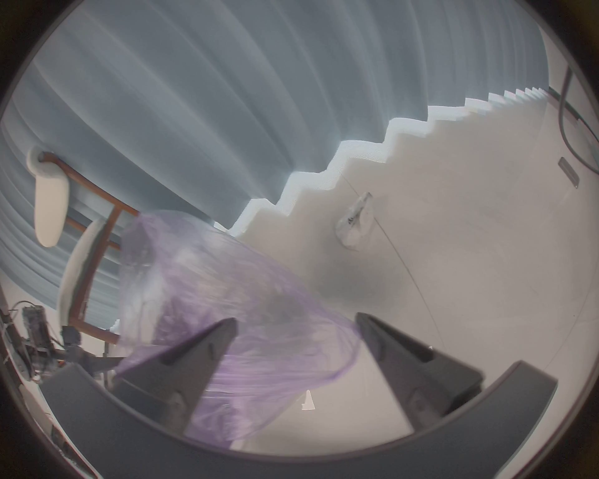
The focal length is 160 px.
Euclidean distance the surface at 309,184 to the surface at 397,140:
32.9 centimeters
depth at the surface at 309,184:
51.3 centimeters
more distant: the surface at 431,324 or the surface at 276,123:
the surface at 276,123
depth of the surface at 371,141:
41.6 centimeters
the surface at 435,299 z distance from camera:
22.9 centimeters
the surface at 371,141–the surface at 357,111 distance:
10.0 centimeters
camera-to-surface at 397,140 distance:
41.4 centimeters
